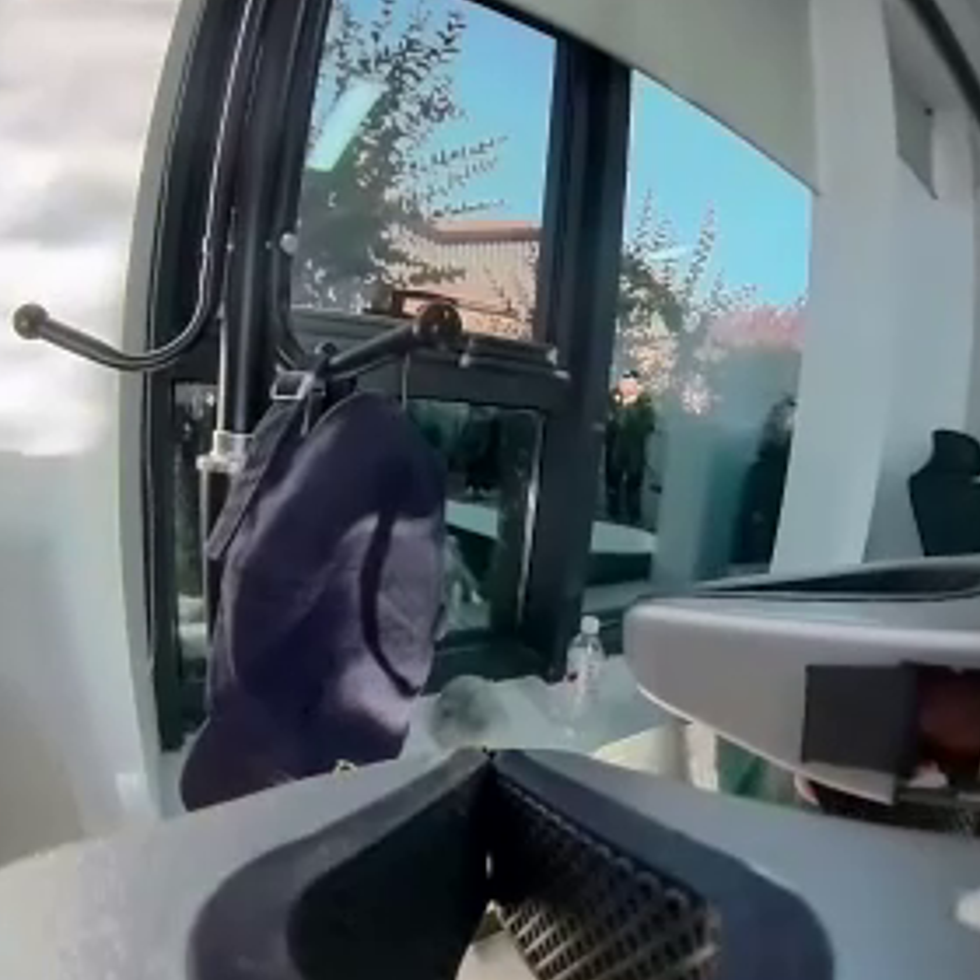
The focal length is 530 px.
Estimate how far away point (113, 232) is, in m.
0.416
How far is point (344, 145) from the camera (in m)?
0.778
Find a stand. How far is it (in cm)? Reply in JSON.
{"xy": [271, 138], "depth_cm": 25.3}
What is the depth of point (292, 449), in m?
0.224
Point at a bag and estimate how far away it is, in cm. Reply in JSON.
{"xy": [327, 596], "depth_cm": 21.7}
